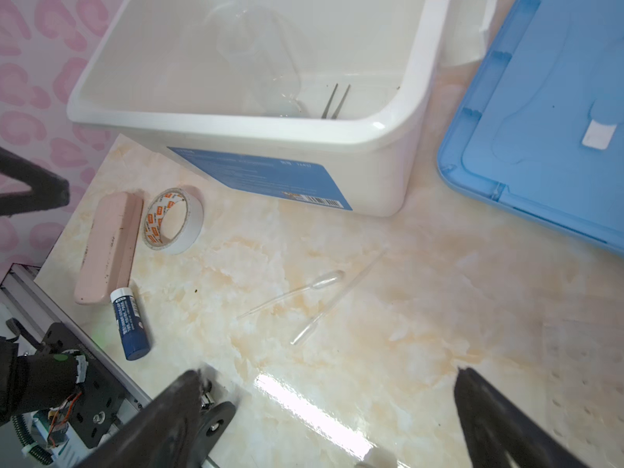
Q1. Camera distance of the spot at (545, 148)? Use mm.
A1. 241 millimeters

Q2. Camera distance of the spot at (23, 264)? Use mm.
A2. 562 millimeters

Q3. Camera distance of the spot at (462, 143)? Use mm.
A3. 274 millimeters

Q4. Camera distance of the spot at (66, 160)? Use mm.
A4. 572 millimeters

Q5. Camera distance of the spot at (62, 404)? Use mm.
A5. 359 millimeters

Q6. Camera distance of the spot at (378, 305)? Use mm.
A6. 265 millimeters

